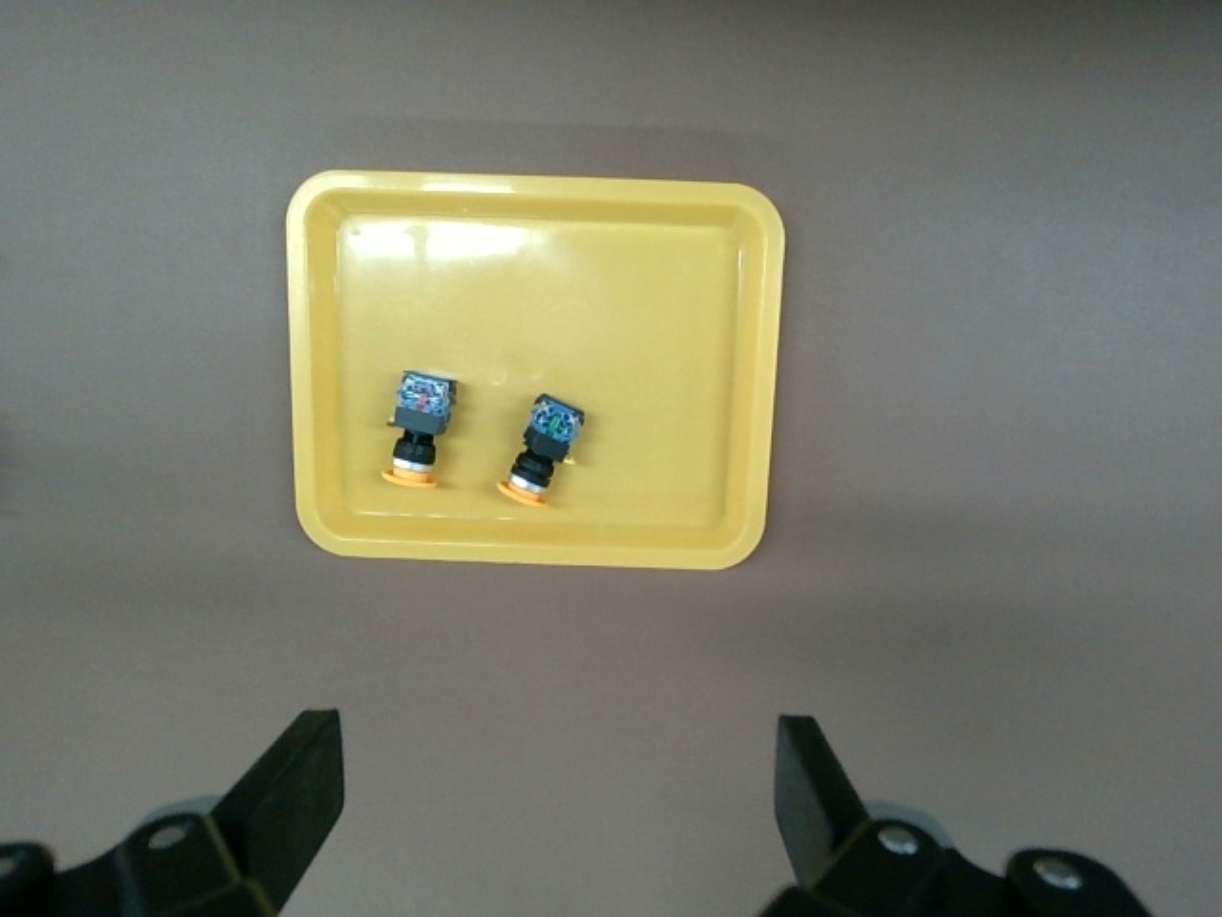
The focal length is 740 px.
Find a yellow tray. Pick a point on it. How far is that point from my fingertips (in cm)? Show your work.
Where the fingertips would meet: at (567, 730), depth ≈ 16.4 cm
Yellow tray: at (621, 297), depth ≈ 52.5 cm
Forward = object depth - fingertip depth = 52.5 - 16.4 = 36.1 cm
Right of the fingertips ≈ 1.5 cm
Down from the fingertips ≈ -17.6 cm
Distance = sqrt(forward^2 + right^2 + down^2) = sqrt(36.1^2 + 1.5^2 + (-17.6)^2) = 40.2 cm
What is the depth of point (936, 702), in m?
0.572
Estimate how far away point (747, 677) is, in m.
0.570
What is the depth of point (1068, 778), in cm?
58.1
